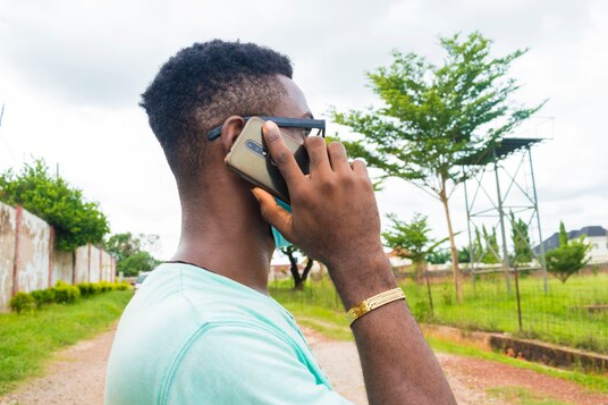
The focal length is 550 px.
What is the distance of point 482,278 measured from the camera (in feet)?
67.0

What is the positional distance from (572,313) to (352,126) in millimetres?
9945

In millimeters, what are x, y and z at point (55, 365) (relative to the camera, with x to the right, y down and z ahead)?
(-3873, 2539, 8434)

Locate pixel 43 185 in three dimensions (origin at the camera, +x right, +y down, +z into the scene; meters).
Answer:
(-11.47, -0.75, 23.87)

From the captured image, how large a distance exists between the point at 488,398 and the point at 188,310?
6221 mm

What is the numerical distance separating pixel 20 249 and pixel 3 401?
39.7 feet

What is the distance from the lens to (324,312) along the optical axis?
671 inches

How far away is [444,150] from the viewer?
57.0ft

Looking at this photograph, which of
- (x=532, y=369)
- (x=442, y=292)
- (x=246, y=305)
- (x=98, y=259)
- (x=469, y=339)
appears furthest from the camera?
(x=98, y=259)

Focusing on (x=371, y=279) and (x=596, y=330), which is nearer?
(x=371, y=279)

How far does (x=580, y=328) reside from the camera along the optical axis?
9161mm

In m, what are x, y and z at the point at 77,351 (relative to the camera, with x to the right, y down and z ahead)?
(-4.19, 2.75, 10.05)

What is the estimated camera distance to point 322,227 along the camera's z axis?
1.11m

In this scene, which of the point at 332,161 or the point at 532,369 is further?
the point at 532,369

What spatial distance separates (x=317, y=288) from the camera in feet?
78.3

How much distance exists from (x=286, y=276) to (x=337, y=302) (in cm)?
3280

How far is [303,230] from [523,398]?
235 inches

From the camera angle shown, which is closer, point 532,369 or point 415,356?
point 415,356

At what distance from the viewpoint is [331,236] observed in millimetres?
1108

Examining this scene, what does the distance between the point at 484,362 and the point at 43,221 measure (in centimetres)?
1759

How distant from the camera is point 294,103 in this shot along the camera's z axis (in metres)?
1.44

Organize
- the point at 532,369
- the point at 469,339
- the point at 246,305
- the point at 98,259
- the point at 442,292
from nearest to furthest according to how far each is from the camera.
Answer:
the point at 246,305 < the point at 532,369 < the point at 469,339 < the point at 442,292 < the point at 98,259

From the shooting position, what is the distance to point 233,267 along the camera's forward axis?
1244mm
